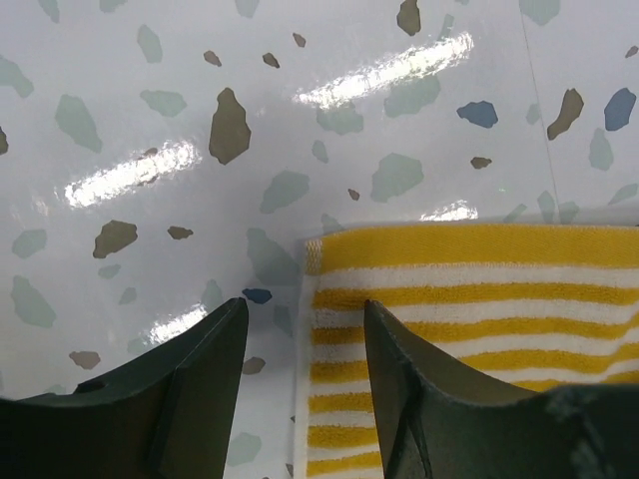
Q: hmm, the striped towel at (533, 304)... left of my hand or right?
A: right
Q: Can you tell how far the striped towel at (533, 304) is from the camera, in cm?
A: 16.5
